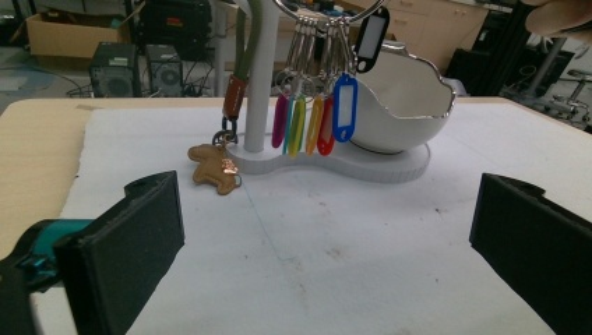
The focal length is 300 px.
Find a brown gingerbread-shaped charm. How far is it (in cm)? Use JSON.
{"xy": [217, 170], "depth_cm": 26.9}
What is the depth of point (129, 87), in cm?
133.3
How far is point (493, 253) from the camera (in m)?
0.082
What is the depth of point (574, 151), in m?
0.483
